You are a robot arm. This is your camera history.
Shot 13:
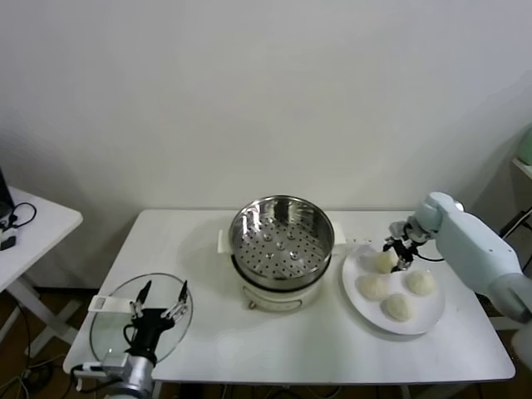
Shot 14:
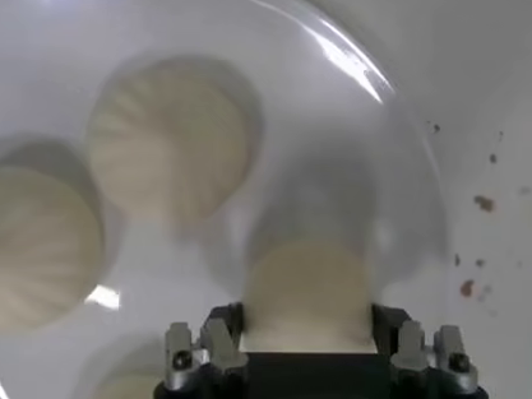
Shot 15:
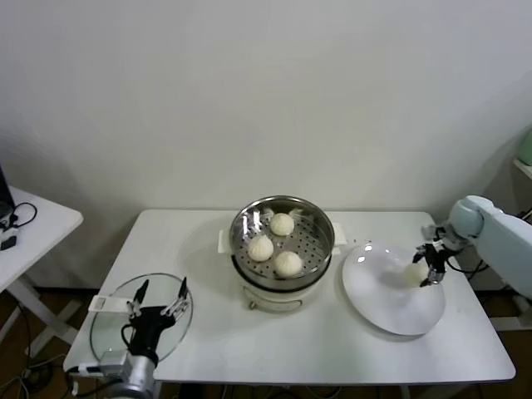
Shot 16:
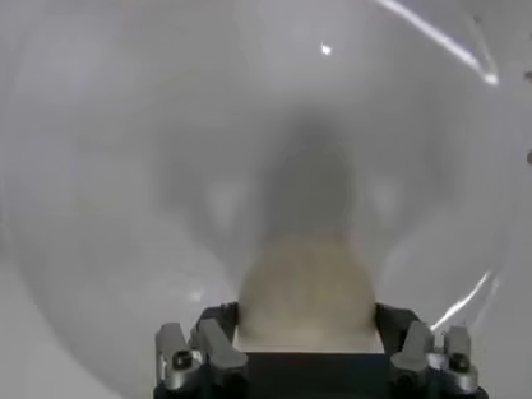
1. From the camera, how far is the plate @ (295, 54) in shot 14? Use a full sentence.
The plate @ (295, 54) in shot 14 appears at a camera distance of 9.4 inches.
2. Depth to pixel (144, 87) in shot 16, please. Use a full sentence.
Pixel (144, 87) in shot 16 has a depth from the camera of 10.6 inches.
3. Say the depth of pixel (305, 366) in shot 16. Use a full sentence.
The depth of pixel (305, 366) in shot 16 is 6.1 inches.
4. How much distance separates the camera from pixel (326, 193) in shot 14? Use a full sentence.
Relative to the camera, pixel (326, 193) in shot 14 sits at a depth of 9.6 inches.
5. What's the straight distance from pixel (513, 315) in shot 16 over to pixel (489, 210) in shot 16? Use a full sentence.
The vector from pixel (513, 315) in shot 16 to pixel (489, 210) in shot 16 has a length of 2.9 inches.
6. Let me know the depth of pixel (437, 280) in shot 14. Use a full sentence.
From the lens, pixel (437, 280) in shot 14 is about 9.8 inches away.
